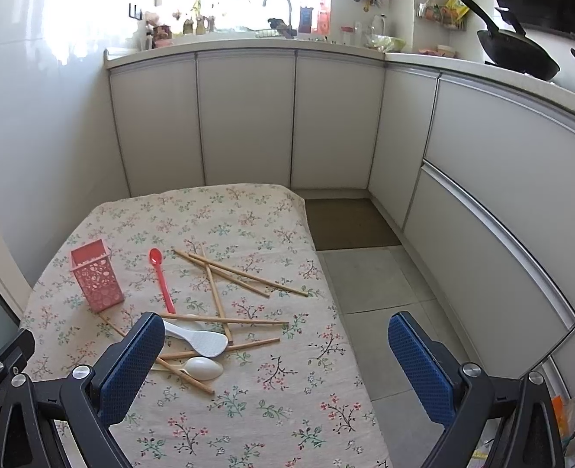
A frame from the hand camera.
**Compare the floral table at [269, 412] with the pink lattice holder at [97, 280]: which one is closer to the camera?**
Pretty sure it's the floral table.

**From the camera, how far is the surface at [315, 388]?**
Close to 31.9 cm.

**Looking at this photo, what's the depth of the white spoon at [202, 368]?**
31.9 cm or so.

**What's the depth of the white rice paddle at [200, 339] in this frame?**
It's about 35.9 cm away.

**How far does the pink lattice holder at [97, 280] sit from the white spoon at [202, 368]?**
About 23.3 cm, straight-line.

